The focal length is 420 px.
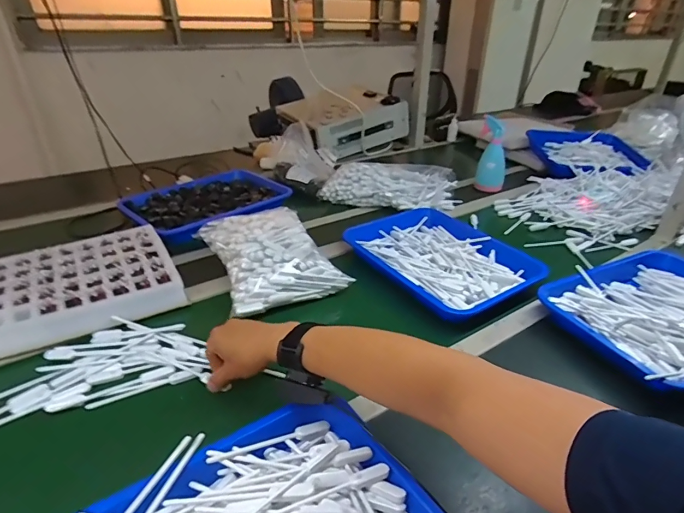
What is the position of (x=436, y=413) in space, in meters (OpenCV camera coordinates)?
(0.087, 0.143, 0.369)

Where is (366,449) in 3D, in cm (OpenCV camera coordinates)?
(2.7, 21.3, 44.8)

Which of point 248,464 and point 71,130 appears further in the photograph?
point 71,130

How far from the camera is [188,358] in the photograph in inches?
24.87

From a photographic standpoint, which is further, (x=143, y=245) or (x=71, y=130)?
(x=71, y=130)

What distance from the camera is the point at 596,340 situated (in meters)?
0.605

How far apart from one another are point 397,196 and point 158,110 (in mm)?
1665

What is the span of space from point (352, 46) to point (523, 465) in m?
2.657

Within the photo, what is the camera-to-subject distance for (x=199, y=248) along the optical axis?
0.863 meters

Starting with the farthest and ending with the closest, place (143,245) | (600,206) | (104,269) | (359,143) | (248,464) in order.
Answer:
1. (359,143)
2. (600,206)
3. (143,245)
4. (104,269)
5. (248,464)

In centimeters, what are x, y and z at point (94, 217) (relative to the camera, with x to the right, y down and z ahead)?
(-60.8, -9.3, 109.1)

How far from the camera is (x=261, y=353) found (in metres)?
0.515

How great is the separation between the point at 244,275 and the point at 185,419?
256mm

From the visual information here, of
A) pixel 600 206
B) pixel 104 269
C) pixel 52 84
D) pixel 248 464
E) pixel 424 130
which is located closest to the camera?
pixel 248 464

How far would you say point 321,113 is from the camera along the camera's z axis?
1.410 meters

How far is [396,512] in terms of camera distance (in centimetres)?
40.6

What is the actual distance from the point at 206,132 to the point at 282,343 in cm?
213.6

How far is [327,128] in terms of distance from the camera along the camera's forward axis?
135.6 cm

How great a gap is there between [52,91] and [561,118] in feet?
8.059

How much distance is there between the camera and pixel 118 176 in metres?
1.162

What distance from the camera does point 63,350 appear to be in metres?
0.650

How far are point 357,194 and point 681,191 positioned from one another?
759mm

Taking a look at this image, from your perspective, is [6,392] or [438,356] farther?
[6,392]
